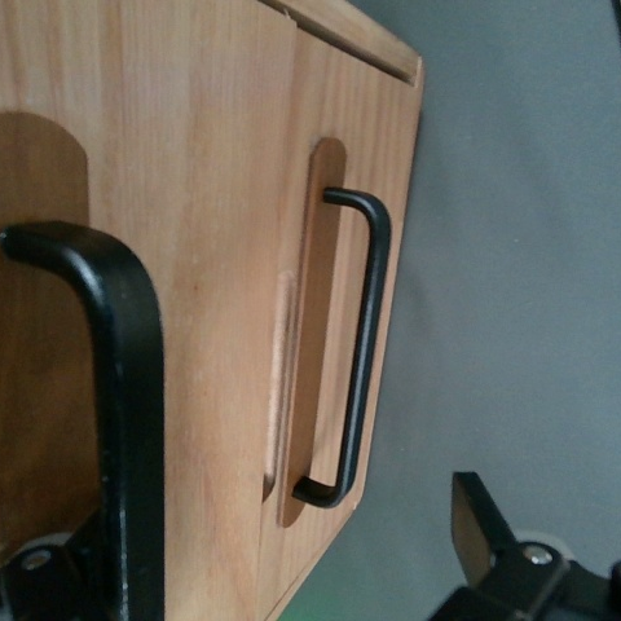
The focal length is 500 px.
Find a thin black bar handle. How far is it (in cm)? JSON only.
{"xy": [108, 277], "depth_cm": 9.7}
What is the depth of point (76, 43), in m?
0.111
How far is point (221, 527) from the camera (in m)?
0.220
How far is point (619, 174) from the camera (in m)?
0.290
